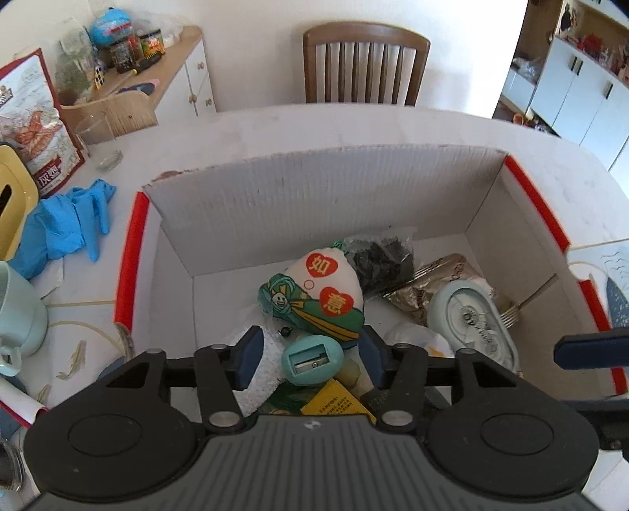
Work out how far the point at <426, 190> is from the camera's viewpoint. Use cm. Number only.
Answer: 21.7
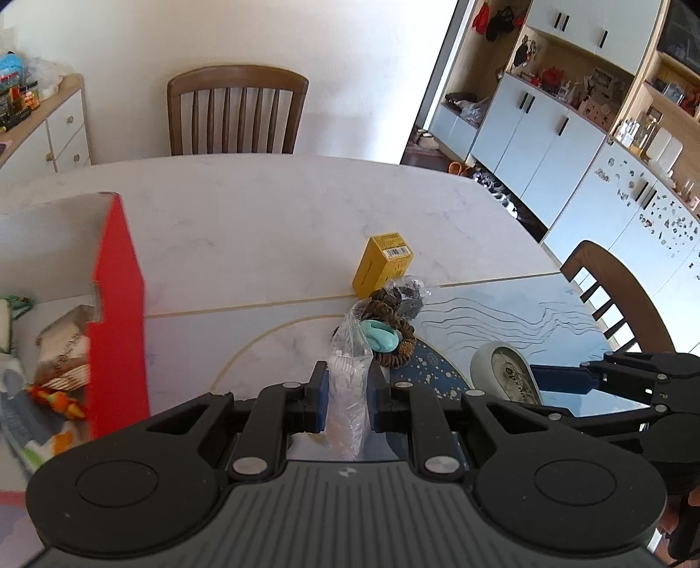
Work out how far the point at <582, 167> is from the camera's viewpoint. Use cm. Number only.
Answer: 153.0
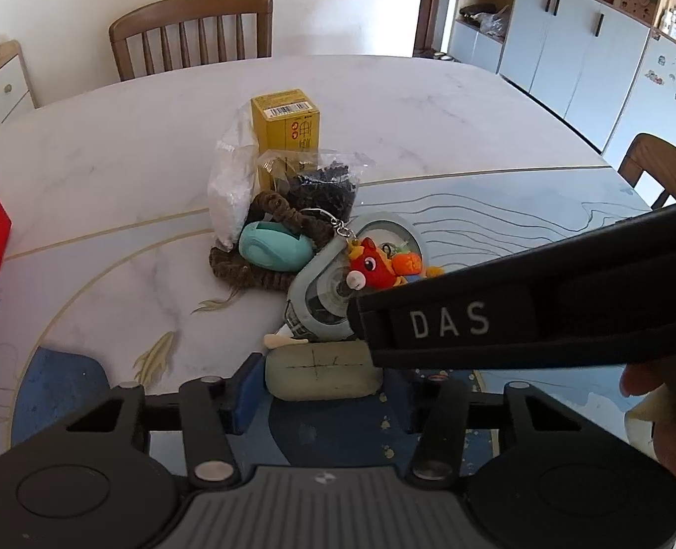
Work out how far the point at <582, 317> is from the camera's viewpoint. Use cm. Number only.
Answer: 4.3
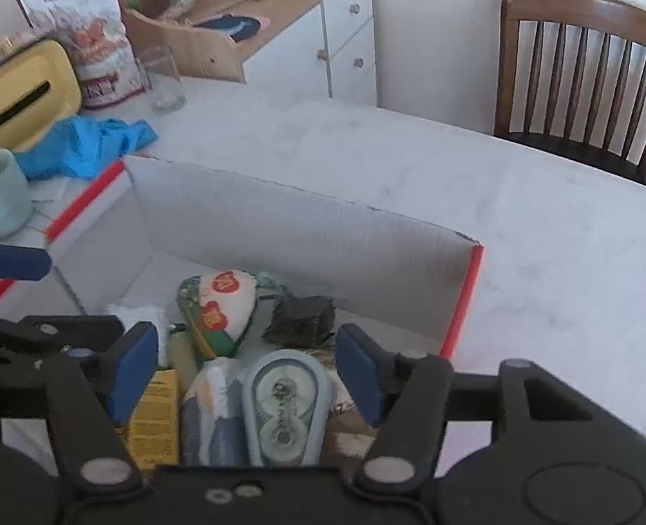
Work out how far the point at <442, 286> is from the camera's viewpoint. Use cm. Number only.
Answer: 30.6
